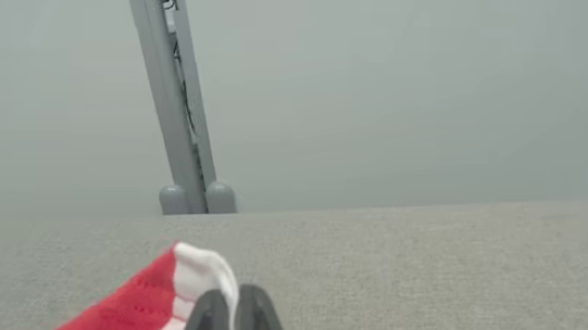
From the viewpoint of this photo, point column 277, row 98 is 70.4 centimeters away.
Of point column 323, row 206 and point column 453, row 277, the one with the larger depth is point column 323, row 206.
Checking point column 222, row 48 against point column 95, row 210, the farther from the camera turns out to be point column 95, row 210.
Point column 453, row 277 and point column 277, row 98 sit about 43.6 centimeters from each other.
